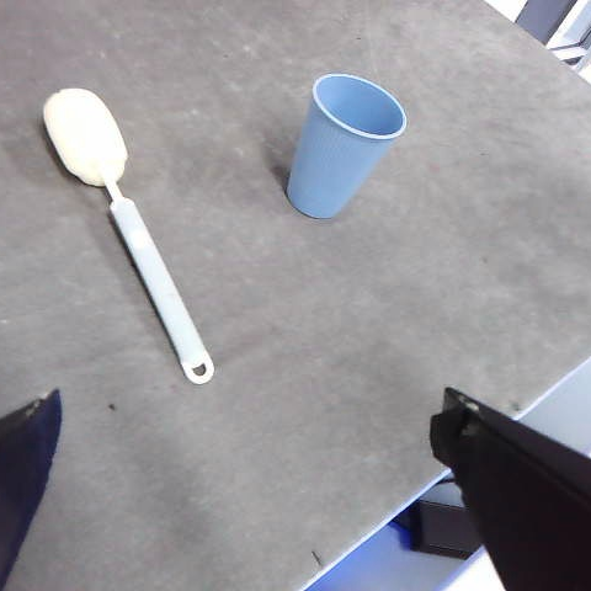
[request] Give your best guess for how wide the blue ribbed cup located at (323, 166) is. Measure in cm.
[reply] Around 6.7 centimeters, I'd say.
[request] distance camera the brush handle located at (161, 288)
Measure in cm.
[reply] Approximately 40.9 centimeters.
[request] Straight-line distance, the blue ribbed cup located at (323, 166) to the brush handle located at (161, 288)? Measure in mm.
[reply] Somewhere around 175 millimeters.
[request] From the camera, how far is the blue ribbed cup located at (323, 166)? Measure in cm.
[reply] Its depth is about 47.2 centimeters.
